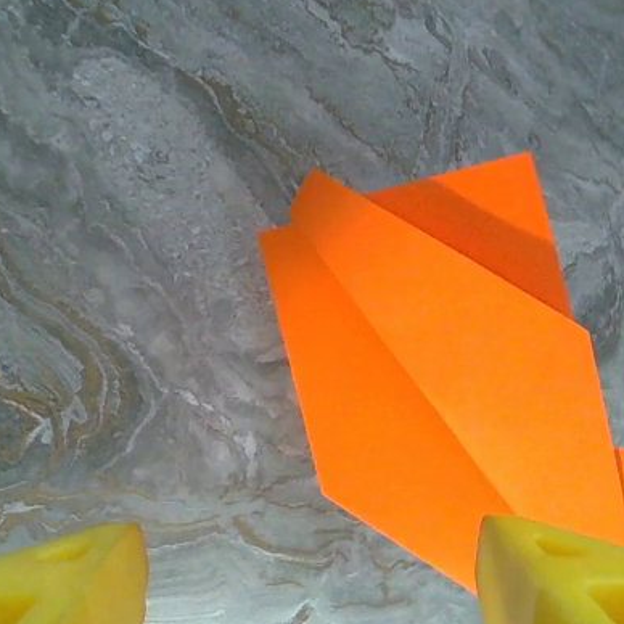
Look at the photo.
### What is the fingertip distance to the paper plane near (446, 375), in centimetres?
about 10.6 cm

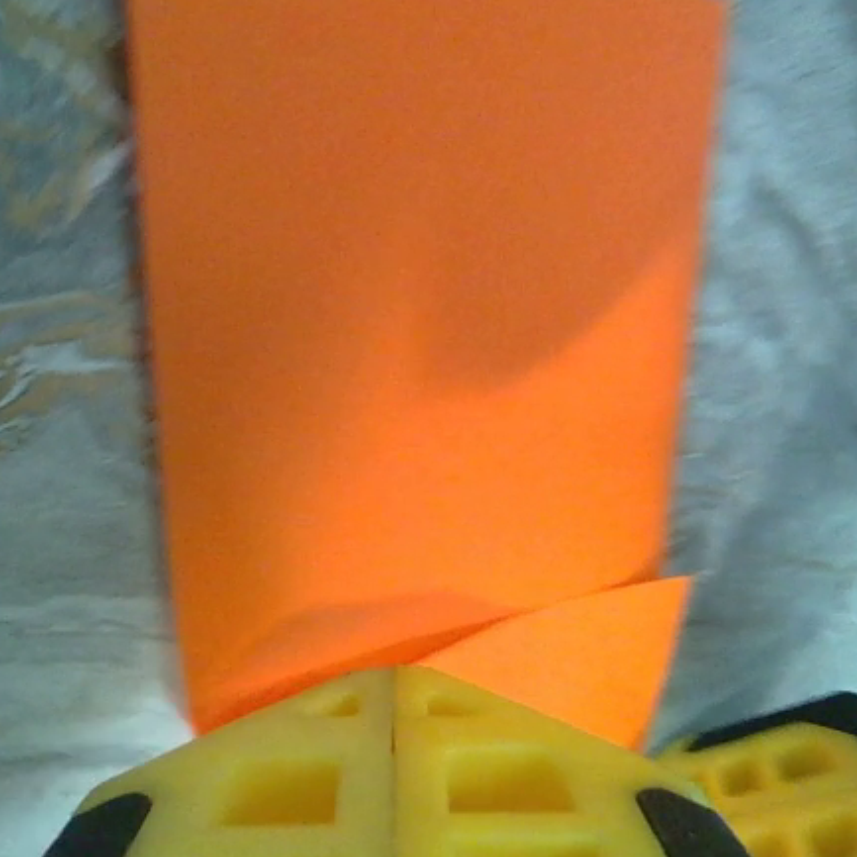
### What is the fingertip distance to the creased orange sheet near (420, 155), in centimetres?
about 7.2 cm

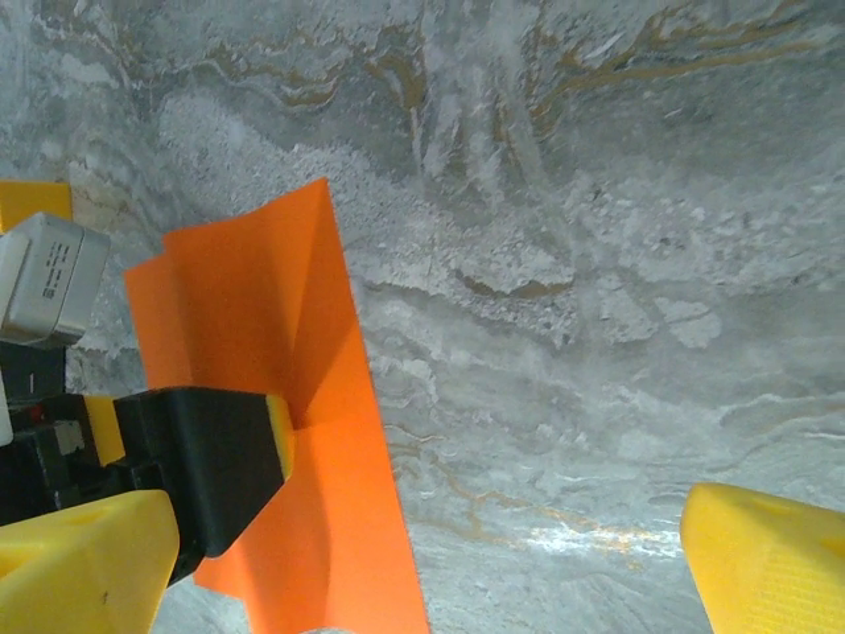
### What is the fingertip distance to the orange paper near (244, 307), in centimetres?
about 17.8 cm

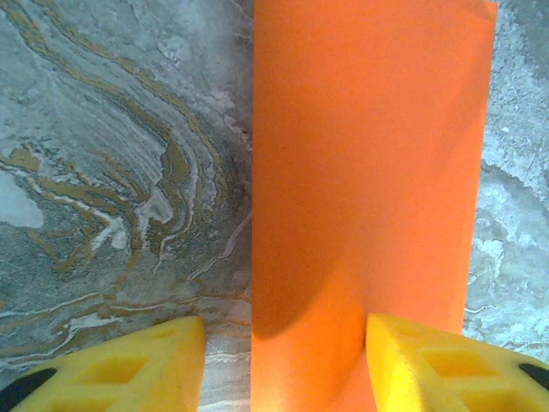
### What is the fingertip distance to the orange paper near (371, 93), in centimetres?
about 7.0 cm

